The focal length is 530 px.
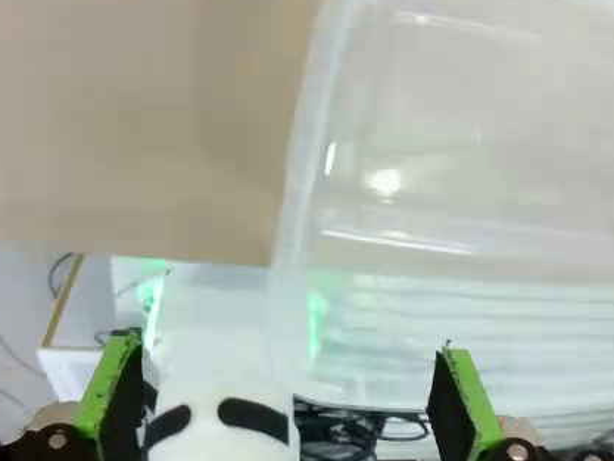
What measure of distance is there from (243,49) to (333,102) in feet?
0.176

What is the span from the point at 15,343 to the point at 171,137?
1.748 m

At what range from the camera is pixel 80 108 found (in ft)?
0.854

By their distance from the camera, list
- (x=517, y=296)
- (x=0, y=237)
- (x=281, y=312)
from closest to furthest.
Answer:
(x=0, y=237) → (x=281, y=312) → (x=517, y=296)

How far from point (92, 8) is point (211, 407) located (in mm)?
268

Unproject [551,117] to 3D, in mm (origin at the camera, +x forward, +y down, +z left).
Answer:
(280, -64, -141)

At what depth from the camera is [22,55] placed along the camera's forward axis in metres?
0.239

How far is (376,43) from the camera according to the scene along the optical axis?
25.2 cm

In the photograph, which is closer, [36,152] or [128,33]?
[128,33]

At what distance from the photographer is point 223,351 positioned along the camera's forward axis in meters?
0.402

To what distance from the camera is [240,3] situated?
236 mm

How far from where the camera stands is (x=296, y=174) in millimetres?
294

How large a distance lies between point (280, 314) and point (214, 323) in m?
0.065

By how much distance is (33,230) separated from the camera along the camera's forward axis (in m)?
0.304

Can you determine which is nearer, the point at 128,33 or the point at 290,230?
the point at 128,33

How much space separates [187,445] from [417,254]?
0.197m

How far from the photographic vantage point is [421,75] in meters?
0.263

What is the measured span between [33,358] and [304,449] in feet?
4.769

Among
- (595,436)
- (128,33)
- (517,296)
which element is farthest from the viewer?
(595,436)

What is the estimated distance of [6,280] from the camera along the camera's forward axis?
149.7 cm

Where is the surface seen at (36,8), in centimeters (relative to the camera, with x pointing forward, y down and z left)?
(22.5, -11.1, 13.3)

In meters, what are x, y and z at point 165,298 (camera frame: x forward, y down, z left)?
(0.453, 0.060, 0.123)

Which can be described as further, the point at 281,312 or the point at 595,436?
the point at 595,436
